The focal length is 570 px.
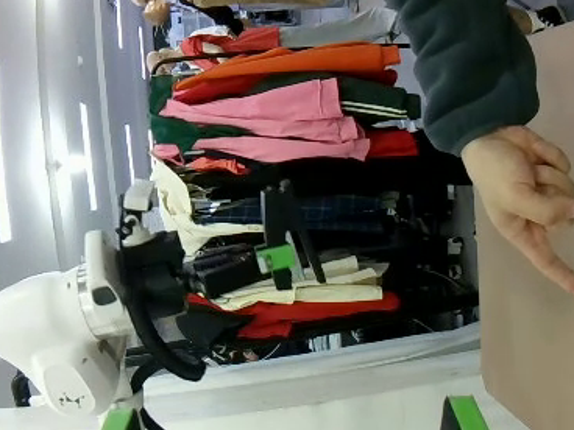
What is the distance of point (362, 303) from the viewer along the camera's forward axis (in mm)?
1997

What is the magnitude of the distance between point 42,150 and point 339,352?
2.737 metres

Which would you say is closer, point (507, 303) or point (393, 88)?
point (507, 303)

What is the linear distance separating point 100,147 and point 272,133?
4119 millimetres

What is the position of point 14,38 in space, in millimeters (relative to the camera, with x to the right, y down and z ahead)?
(-1847, -1231, 3434)

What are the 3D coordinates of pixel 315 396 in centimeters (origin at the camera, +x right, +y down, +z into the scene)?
(10.1, 63.0, 189.5)

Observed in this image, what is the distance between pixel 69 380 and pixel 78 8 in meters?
5.502

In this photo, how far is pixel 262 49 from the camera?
3147mm

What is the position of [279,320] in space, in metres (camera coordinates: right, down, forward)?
(-0.026, 0.387, 2.060)

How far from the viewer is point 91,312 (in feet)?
1.801

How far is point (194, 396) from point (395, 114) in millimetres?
1240

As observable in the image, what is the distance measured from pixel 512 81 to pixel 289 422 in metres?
1.604

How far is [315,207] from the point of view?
1.866 metres

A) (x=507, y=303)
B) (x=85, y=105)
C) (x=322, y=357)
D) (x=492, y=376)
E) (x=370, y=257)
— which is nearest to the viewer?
(x=507, y=303)

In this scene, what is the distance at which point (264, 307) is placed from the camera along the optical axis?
2.000 m

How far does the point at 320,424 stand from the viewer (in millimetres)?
1840

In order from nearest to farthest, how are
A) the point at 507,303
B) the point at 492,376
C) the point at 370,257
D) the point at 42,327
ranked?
the point at 42,327 → the point at 507,303 → the point at 492,376 → the point at 370,257

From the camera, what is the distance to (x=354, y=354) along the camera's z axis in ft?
7.470

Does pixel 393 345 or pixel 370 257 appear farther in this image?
pixel 393 345

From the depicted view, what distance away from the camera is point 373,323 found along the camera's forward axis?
208.9 cm

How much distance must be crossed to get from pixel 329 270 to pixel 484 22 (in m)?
1.567

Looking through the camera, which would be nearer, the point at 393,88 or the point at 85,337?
the point at 85,337

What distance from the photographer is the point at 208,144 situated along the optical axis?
183.5cm
